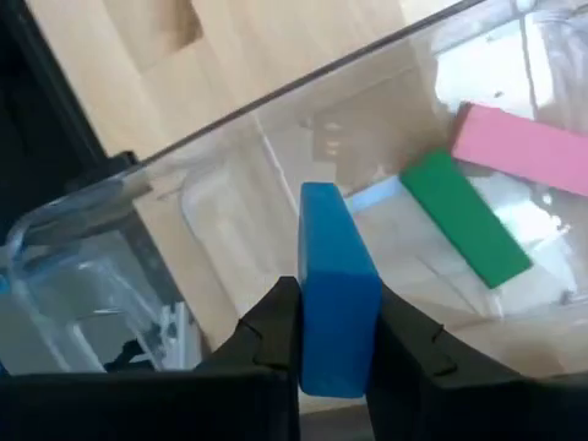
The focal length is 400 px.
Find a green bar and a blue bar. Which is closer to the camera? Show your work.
Green bar: pixel (463, 218), depth ≈ 19.1 cm
Blue bar: pixel (333, 288), depth ≈ 7.9 cm
Depths: 7.9 < 19.1
Closer to the camera: blue bar
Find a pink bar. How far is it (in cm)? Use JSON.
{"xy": [549, 152], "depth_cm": 17.3}
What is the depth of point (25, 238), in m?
0.146
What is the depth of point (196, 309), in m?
0.274
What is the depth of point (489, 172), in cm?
20.0
